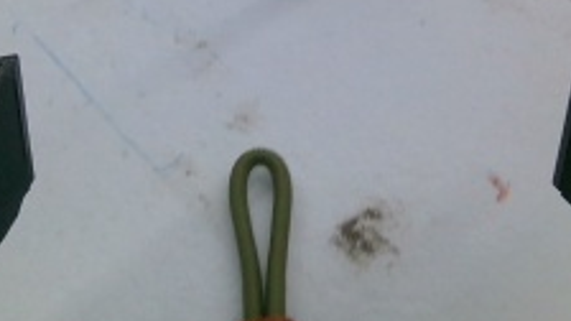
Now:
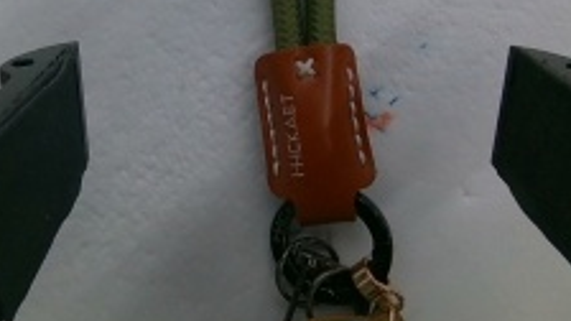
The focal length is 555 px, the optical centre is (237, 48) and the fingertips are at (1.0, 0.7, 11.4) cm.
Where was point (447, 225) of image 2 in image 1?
out of view
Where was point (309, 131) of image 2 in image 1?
out of view
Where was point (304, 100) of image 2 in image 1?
out of view
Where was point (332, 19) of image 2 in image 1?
[283, 301]
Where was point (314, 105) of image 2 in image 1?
out of view
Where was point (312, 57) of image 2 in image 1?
out of view
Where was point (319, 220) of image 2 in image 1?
out of view
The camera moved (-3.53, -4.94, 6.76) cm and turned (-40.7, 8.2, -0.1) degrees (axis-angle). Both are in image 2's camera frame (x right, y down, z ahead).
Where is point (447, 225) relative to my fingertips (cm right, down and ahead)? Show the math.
Same point in image 1: out of view, so can't triangulate
Depth by eye ≈ 13.3 cm
Right of the camera = (x - centre x) · depth / focal length = (447 - 237) · 13.3 / 555 = 5.0 cm
Down from the camera = (y - centre y) · depth / focal length = (225 - 48) · 13.3 / 555 = 4.2 cm
Offset = (right, down, depth) - fingertips = (5.0, 4.2, 13.3) - (1.0, 0.7, 11.4) = (4.0, 3.5, 1.9) cm
Between the fingers? no
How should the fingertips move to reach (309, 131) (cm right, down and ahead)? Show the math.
Same point in image 1: out of view, so can't triangulate
Depth by eye ≈ 12.2 cm
Right of the camera = (x - centre x) · depth / focal length = (309 - 237) · 12.2 / 555 = 1.6 cm
Down from the camera = (y - centre y) · depth / focal length = (131 - 48) · 12.2 / 555 = 1.8 cm
Offset = (right, down, depth) - fingertips = (1.6, 1.8, 12.2) - (1.0, 0.7, 11.4) = (0.6, 1.1, 0.8) cm
Between the fingers? maybe
